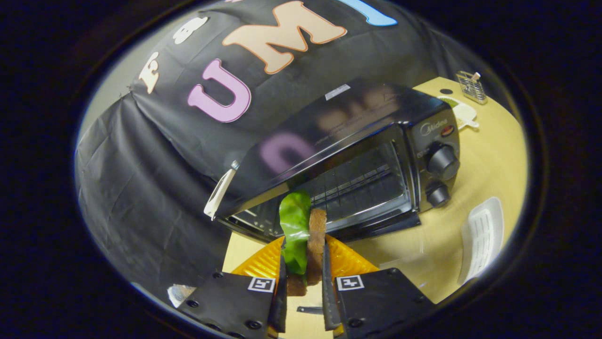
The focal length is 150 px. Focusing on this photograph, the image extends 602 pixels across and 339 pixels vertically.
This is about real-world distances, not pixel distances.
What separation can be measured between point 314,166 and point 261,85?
54.7cm

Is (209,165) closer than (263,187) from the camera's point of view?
No

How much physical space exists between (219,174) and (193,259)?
621 millimetres

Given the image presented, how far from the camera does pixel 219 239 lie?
73.2 cm

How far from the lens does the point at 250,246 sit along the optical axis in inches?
15.58

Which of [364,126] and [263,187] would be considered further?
[263,187]

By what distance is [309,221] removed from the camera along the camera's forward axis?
120 millimetres

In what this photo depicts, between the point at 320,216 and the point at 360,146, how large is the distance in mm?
73

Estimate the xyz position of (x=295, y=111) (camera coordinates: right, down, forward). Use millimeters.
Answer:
(-23, -263, 574)

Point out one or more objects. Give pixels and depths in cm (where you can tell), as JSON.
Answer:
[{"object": "toaster oven", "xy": [348, 165]}, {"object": "food", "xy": [306, 235], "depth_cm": 11.0}, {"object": "bench", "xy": [490, 155]}]

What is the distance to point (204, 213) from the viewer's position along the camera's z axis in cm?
73.8

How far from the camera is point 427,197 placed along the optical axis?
0.489 ft

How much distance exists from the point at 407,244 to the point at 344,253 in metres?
0.17

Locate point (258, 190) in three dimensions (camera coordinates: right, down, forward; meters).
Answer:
(-0.045, 0.025, 0.158)

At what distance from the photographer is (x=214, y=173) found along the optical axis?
85.4cm

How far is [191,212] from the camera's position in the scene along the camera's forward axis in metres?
0.68

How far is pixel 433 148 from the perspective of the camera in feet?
0.32

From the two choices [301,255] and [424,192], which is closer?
[301,255]
